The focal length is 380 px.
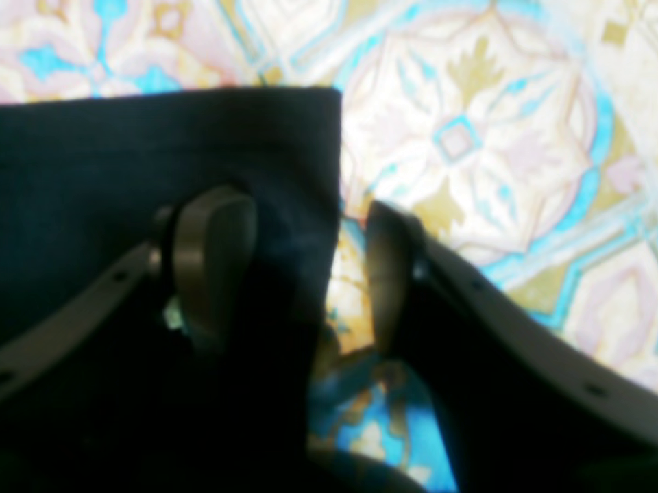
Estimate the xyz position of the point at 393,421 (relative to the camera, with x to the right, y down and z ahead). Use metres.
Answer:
(0.022, 0.061, 0.134)

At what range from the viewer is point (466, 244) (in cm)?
12.8

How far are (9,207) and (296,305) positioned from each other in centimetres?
10.1

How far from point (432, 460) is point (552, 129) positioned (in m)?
0.12

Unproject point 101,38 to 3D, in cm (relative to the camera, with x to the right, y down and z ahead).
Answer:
(-8.2, -7.5, 12.7)

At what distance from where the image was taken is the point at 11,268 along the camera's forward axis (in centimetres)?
11.7

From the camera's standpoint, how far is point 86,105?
0.12 m

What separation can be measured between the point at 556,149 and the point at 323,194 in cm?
7.6

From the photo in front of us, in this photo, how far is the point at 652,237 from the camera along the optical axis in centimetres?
12.6

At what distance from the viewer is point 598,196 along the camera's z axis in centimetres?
12.6

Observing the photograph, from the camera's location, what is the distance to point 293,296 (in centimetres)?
11.5

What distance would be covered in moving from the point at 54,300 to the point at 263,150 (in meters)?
0.09

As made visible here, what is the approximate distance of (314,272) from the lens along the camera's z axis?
0.378ft

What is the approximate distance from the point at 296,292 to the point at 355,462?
6.8cm

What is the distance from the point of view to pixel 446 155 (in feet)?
0.41

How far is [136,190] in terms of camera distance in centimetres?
11.5

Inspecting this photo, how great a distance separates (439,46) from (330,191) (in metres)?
0.06

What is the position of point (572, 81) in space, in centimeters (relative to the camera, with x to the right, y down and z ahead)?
(7.5, -5.1, 12.3)
